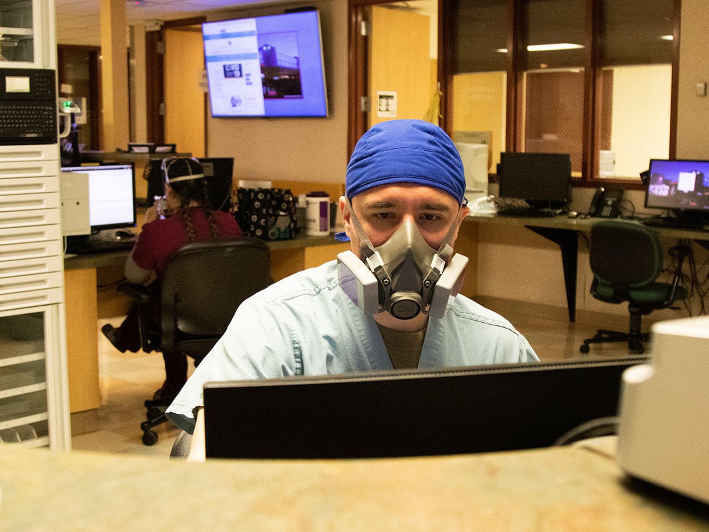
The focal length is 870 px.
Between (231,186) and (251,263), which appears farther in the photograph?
(231,186)

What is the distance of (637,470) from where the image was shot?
19.6 inches

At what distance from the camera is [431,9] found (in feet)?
30.2

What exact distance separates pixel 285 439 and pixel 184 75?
11123mm

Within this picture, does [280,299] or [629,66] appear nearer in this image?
[280,299]

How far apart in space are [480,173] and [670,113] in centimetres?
165

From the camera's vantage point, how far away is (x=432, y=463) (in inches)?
20.0

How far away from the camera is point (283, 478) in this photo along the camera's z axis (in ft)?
1.57

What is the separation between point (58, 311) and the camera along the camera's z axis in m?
3.64

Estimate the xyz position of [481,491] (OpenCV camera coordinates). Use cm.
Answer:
(7, 12, 48)

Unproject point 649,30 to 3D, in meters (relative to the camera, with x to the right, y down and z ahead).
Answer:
(2.33, -1.86, 6.82)

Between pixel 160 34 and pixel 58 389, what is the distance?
830 cm

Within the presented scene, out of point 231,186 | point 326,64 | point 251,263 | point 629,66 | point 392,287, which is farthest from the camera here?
point 326,64

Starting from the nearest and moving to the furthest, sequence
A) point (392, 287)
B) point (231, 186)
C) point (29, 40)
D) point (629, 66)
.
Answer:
1. point (392, 287)
2. point (29, 40)
3. point (231, 186)
4. point (629, 66)

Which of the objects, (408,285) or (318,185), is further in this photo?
(318,185)

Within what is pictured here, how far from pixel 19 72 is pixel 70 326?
1359mm

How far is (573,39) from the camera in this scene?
732cm

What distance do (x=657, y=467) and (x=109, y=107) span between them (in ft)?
29.4

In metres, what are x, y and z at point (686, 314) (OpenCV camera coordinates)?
(2.56, 0.37, 6.67)

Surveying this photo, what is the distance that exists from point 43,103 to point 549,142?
5.08 m

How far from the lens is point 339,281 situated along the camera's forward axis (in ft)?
5.11

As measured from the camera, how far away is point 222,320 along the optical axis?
4.16m

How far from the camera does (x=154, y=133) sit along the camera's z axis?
11462 millimetres
